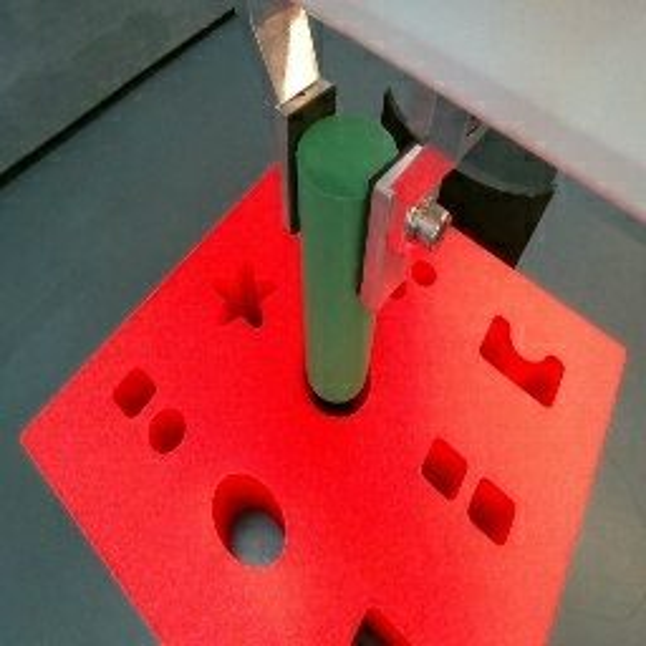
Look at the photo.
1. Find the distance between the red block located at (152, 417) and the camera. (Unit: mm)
Its depth is about 193 millimeters.
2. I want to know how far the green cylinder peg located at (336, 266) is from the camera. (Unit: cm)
It's 13.0 centimeters away.
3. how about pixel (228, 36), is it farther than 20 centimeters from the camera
yes
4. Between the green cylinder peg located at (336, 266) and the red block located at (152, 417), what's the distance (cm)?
Best guess: 11.7 centimeters.
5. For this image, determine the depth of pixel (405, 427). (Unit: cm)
The camera is 19.4 centimeters from pixel (405, 427).
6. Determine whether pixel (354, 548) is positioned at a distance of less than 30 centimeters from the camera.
yes
